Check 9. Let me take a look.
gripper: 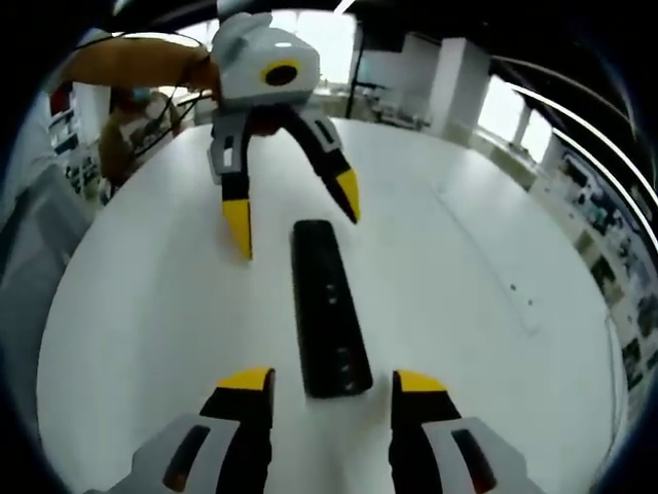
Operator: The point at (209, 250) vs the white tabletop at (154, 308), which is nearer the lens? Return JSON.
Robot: {"answer": "white tabletop at (154, 308)"}
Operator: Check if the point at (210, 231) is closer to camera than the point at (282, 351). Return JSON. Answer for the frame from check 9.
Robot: {"answer": false}
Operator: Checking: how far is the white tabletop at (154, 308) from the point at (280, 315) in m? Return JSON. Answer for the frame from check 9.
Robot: {"answer_m": 0.111}
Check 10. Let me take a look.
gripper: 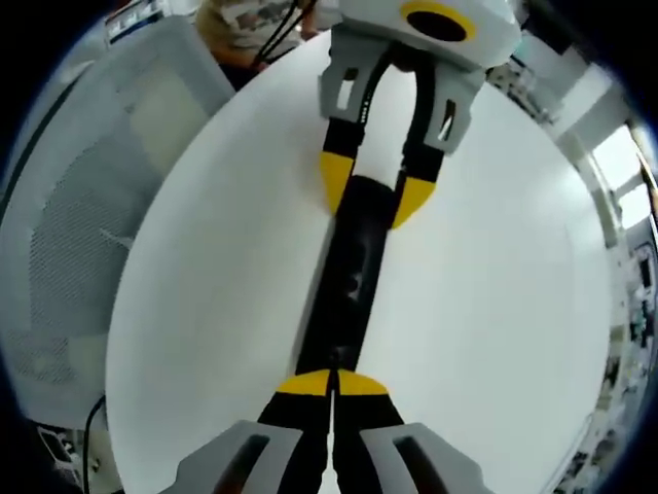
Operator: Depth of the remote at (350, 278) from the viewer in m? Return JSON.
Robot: {"answer_m": 0.136}
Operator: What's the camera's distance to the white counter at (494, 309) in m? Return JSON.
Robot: {"answer_m": 0.162}
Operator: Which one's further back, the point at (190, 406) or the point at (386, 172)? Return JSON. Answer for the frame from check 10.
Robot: {"answer": "point at (386, 172)"}
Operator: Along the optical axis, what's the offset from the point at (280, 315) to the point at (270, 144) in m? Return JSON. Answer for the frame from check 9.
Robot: {"answer_m": 0.226}
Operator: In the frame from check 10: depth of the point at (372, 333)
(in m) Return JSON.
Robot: {"answer_m": 0.147}
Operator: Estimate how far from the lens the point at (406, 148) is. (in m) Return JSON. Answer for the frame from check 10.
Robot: {"answer_m": 0.119}
